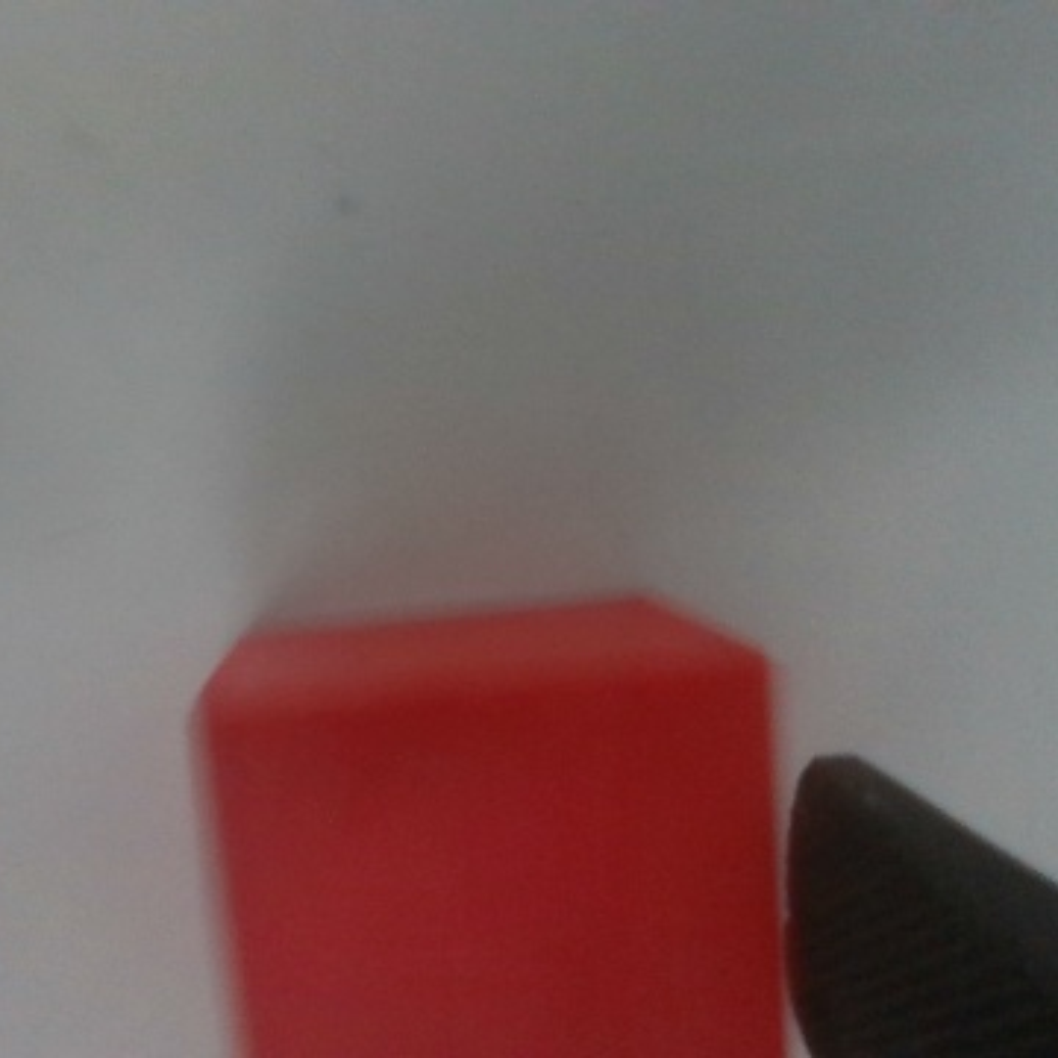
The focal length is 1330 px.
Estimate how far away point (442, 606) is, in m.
0.17
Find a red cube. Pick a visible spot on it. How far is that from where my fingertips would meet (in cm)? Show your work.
Where the fingertips would meet: at (397, 855), depth ≈ 11.9 cm
Red cube: at (495, 774), depth ≈ 13.9 cm
Forward = object depth - fingertip depth = 13.9 - 11.9 = 2.0 cm
Right of the fingertips ≈ 1.1 cm
Down from the fingertips ≈ -0.4 cm
Straight-line distance = √(forward² + right² + down²) = √(2.0² + 1.1² + (-0.4)²) = 2.3 cm
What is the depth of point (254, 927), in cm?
14.4
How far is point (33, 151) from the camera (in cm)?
16.5
